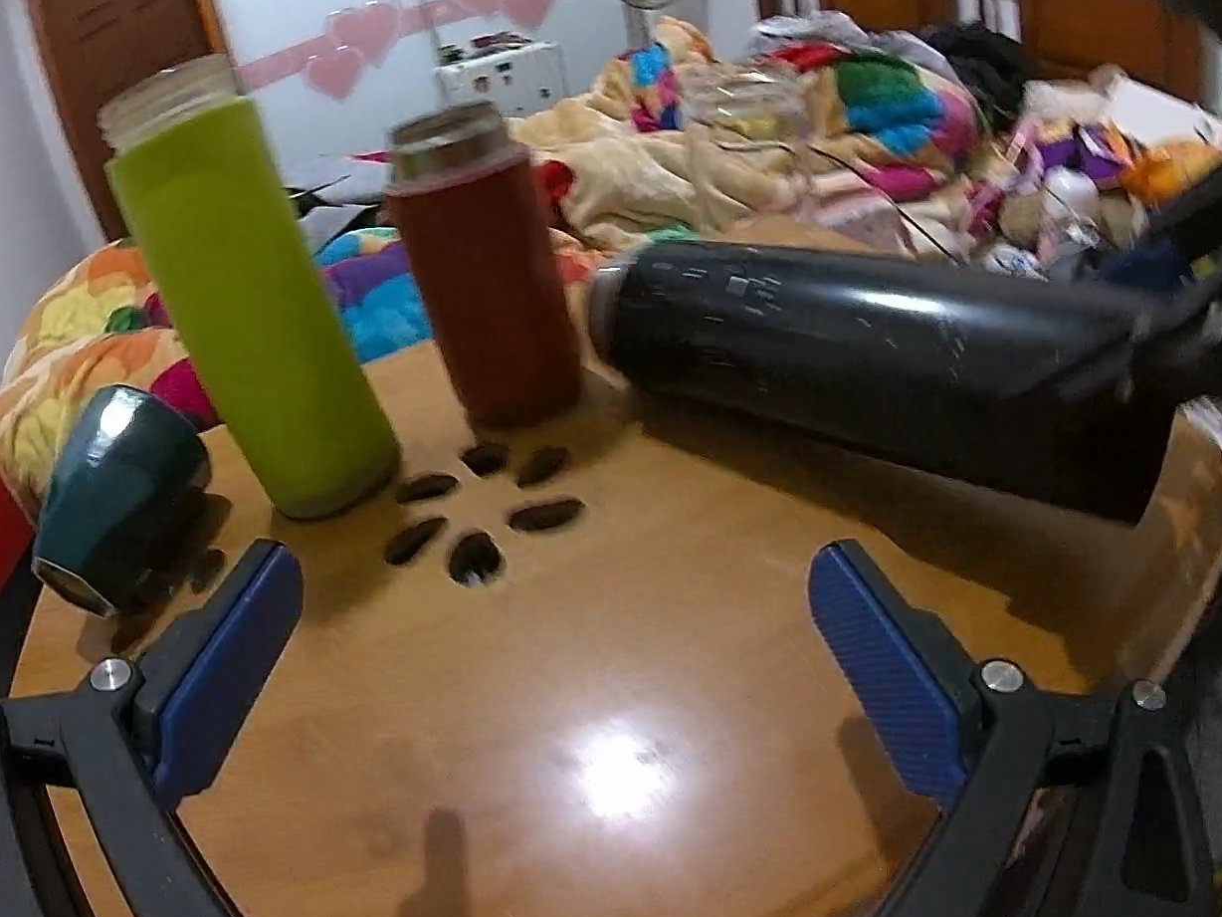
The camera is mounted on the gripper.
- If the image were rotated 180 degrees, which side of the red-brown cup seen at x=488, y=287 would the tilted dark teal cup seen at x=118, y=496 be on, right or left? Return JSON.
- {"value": "right"}
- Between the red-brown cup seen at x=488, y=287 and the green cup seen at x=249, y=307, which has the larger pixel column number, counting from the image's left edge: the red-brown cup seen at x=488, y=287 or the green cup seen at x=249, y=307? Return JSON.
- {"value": "the red-brown cup"}
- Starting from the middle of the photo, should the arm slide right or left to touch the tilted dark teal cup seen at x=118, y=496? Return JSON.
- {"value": "left"}
